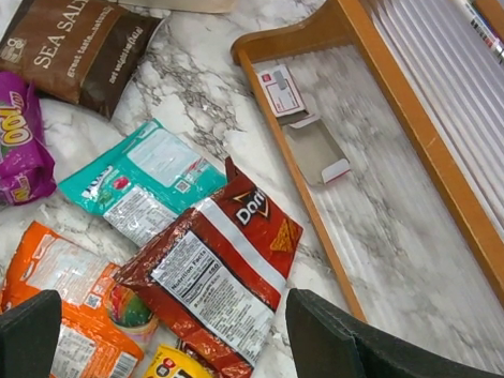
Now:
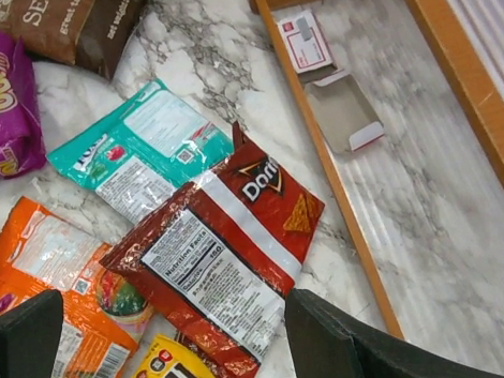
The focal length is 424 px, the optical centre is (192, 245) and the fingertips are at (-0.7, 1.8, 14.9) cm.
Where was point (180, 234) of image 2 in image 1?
[184, 252]
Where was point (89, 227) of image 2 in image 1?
[95, 249]
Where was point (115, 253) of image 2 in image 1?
[126, 269]
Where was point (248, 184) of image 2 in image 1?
[240, 210]
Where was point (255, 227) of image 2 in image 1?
[247, 247]
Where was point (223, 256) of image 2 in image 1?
[220, 272]
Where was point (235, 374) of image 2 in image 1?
out of view
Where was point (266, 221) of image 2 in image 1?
[256, 242]
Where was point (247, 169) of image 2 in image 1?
[240, 197]
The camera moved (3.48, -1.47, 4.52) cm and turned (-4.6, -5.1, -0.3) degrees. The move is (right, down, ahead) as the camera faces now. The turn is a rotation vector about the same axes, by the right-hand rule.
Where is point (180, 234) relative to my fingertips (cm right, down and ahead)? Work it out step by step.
Same point in image 1: (184, 252)
Lens distortion: small
Without the rotation = (184, 252) rotated by (4.6, 5.1, 0.3) degrees = (222, 218)
Shift in x = 222 - 180 = 42 px
Pixels from centre = 222 - 192 = 30 px
Depth = (focal length · move right - pixels from centre · move ahead) / shift = (424 · 3.48 - 30 · 4.52) / 42 = (1475.52 - 135.6) / 42 = 1339.92 / 42 = 31.9 cm
Right of the camera = (x - centre x) · depth / focal length = (180 - 192) · 31.9 / 424 = -0.9 cm
Down from the camera = (y - centre y) · depth / focal length = (234 - 245) · 31.9 / 424 = -0.8 cm
Offset = (right, down, depth) - fingertips = (-0.9, -0.8, 31.9) - (-0.7, 1.8, 14.9) = (-0.2, -2.6, 17.0) cm
Is that point where the fingertips would close? no
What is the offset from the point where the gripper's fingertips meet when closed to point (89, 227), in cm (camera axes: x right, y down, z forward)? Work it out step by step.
Same point in image 1: (95, 249)
Lens distortion: small
Without the rotation = (95, 249) rotated by (4.6, 5.1, 0.3) degrees = (134, 215)
Shift in x = 134 - 89 = 45 px
Pixels from centre = 134 - 192 = -58 px
Depth = (focal length · move right - pixels from centre · move ahead) / shift = (424 · 3.48 - (-58) · 4.52) / 45 = (1475.52 - (-262.16)) / 45 = 1737.68 / 45 = 38.6 cm
Right of the camera = (x - centre x) · depth / focal length = (89 - 192) · 38.6 / 424 = -9.4 cm
Down from the camera = (y - centre y) · depth / focal length = (227 - 245) · 38.6 / 424 = -1.6 cm
Offset = (right, down, depth) - fingertips = (-9.4, -1.6, 38.6) - (-0.7, 1.8, 14.9) = (-8.7, -3.4, 23.7) cm
Is that point where the fingertips would close? no
